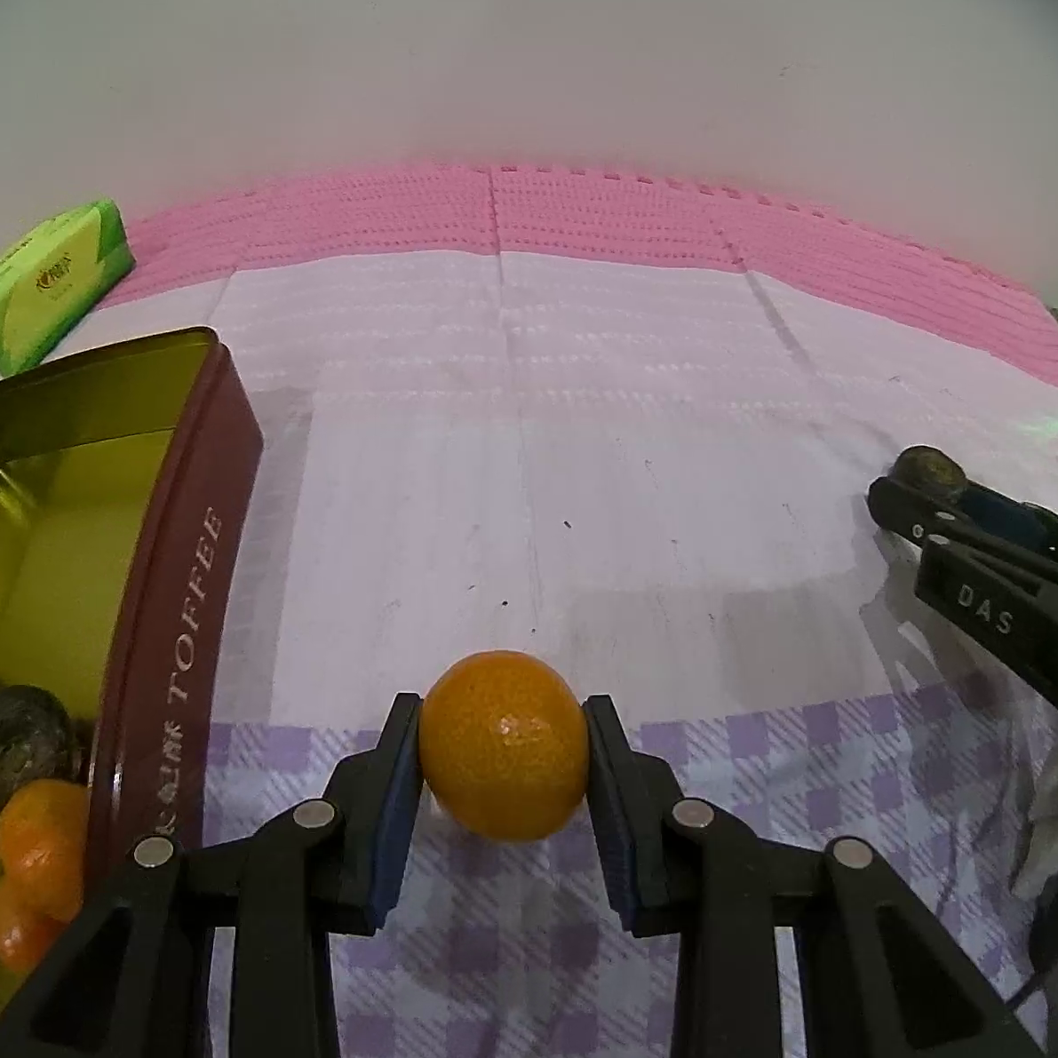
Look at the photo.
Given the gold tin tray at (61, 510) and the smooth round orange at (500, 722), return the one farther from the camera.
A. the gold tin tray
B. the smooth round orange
A.
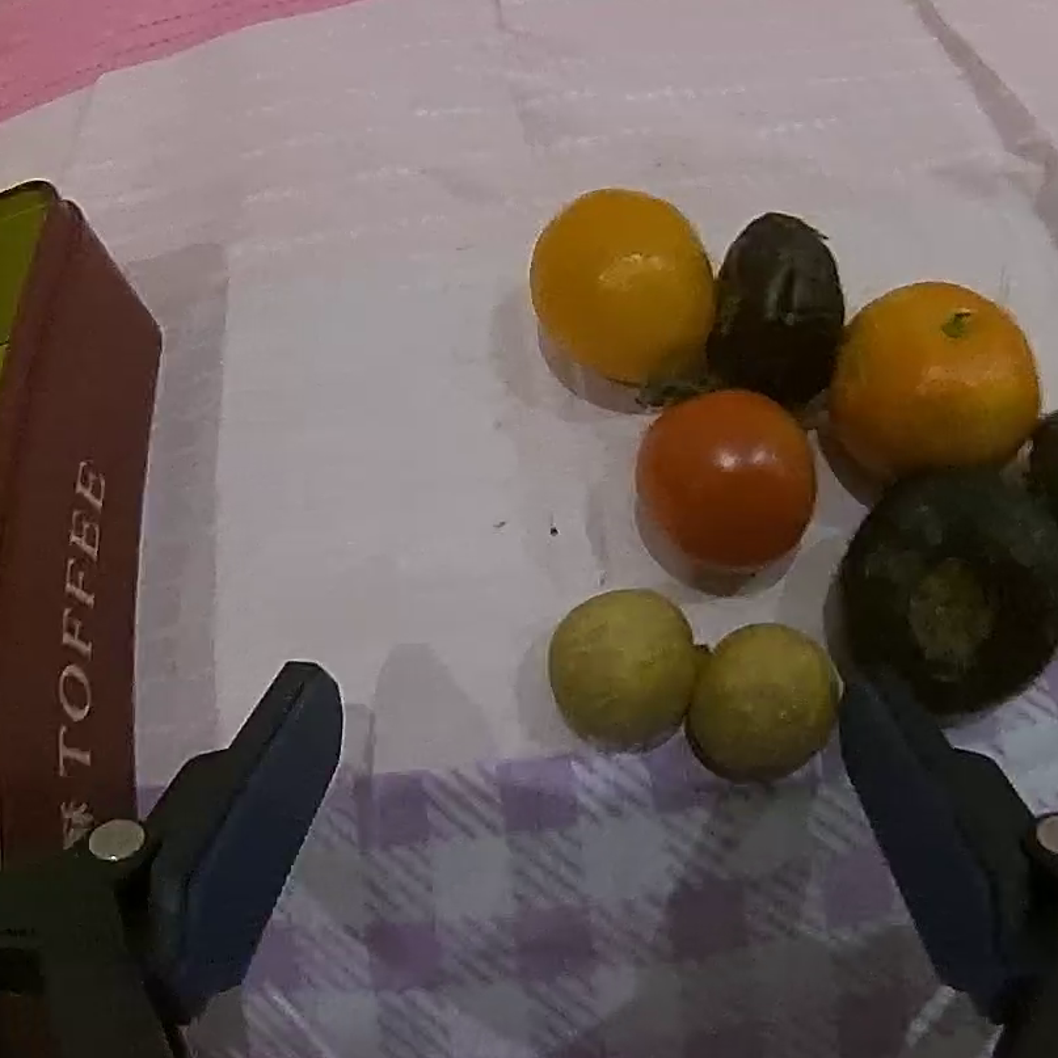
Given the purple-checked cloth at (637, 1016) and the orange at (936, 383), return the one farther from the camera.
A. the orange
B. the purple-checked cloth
A.
